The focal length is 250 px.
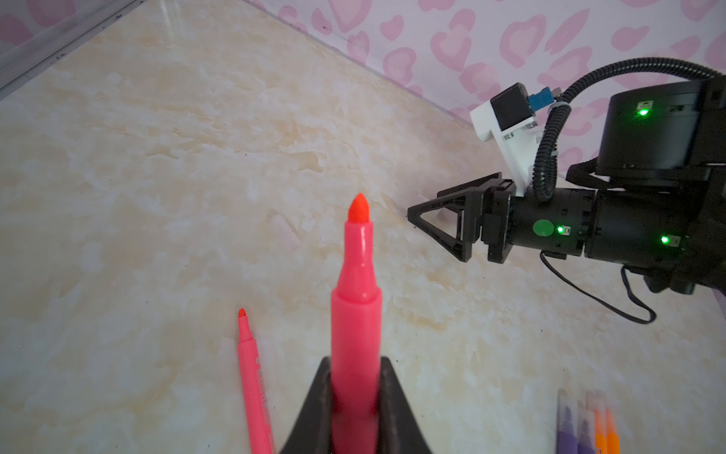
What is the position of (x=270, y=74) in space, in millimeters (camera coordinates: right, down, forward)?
(-114, -197, 353)

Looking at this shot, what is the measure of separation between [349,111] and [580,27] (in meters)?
0.342

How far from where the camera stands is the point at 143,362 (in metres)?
0.190

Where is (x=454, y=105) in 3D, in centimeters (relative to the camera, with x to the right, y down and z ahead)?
(19.0, -21.2, 47.6)

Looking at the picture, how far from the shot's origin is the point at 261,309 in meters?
0.231

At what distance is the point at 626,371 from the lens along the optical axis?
13.89 inches

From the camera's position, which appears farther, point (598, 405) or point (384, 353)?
point (598, 405)

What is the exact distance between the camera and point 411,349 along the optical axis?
26.3cm

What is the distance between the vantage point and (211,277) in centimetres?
22.8

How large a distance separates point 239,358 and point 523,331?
0.328 m

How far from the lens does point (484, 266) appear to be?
1.122ft

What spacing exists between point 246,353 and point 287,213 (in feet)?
0.431

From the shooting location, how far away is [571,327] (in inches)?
13.82

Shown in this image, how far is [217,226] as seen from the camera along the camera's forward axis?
0.809 ft

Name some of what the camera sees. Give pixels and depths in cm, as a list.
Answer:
- ribbed black hose (547, 157): 19.8 cm
- round green sticker (543, 228): 22.4 cm

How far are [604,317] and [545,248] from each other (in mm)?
277

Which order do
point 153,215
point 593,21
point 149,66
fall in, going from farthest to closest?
1. point 593,21
2. point 149,66
3. point 153,215

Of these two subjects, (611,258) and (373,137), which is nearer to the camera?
(611,258)
